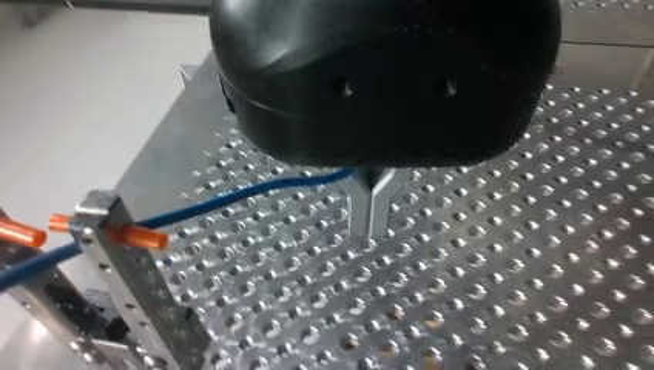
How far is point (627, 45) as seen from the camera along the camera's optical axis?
39.4 cm

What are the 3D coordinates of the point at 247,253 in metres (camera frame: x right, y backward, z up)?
(-0.049, -0.274, -0.034)

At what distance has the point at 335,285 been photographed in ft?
0.842

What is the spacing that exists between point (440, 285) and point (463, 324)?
0.025m

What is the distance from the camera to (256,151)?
1.092 feet

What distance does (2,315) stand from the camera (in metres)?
0.256

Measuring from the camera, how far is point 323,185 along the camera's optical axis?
1.004 feet

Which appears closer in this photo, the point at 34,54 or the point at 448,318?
the point at 448,318

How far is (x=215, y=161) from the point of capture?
32.8cm

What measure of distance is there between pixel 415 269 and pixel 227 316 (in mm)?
106

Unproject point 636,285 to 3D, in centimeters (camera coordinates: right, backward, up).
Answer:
(16.2, -24.9, -4.8)

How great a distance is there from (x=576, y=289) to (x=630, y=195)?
0.267ft

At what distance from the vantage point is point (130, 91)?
43.9cm

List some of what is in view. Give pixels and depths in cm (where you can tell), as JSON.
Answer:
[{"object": "orange clip", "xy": [144, 238]}, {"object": "tabletop", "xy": [502, 255], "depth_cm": 26.3}, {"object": "post", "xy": [134, 292]}]

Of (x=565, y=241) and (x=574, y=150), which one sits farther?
(x=574, y=150)

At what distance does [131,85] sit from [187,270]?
25.4cm

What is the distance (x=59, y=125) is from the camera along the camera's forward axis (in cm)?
40.7

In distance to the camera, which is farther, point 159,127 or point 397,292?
point 159,127
